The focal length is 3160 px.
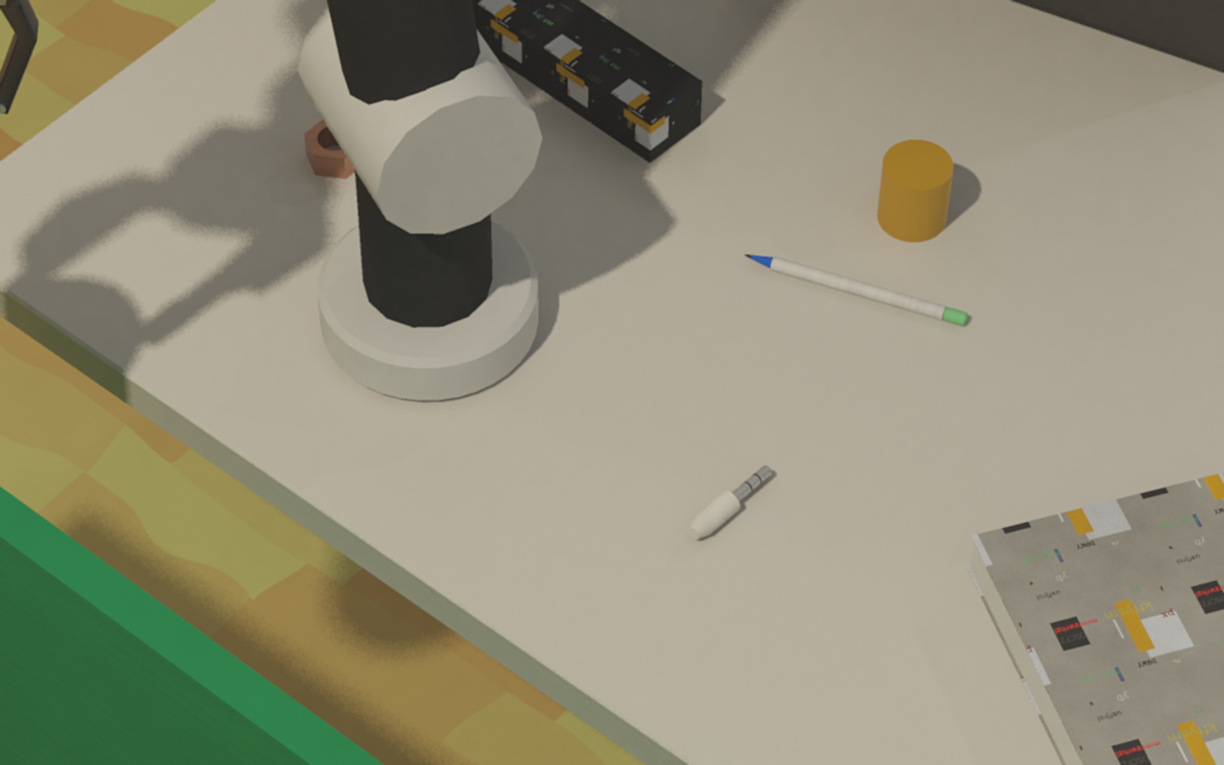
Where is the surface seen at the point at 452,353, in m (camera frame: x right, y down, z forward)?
(-0.086, -0.016, 1.718)

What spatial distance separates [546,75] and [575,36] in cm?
2.9

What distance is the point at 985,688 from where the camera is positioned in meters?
1.62

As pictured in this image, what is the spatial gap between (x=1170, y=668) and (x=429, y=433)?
42.0 centimetres

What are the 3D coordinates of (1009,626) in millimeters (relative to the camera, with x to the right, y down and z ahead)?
(205, 126, 1628)

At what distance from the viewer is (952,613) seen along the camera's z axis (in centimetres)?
165.2

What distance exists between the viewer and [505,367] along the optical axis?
1.74 m

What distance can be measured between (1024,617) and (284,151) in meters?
0.54

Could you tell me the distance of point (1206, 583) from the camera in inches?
64.27

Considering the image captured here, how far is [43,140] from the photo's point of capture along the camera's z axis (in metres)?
1.87

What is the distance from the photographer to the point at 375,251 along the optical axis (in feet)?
5.58

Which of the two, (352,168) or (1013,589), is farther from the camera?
(352,168)

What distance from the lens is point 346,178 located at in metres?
1.85

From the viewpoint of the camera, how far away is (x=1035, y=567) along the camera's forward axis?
1638 mm

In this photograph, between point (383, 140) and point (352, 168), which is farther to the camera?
point (352, 168)

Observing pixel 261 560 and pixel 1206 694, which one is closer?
pixel 1206 694
